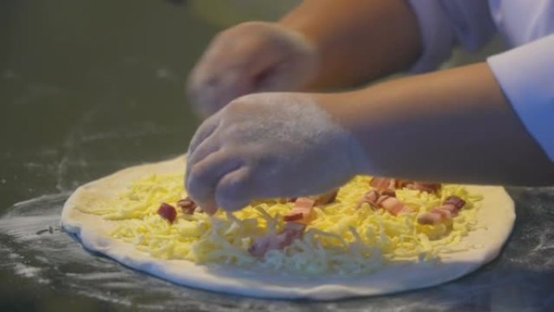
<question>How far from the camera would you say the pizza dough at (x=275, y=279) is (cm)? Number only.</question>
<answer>104.3</answer>
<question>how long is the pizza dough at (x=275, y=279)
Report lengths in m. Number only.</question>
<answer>0.290</answer>
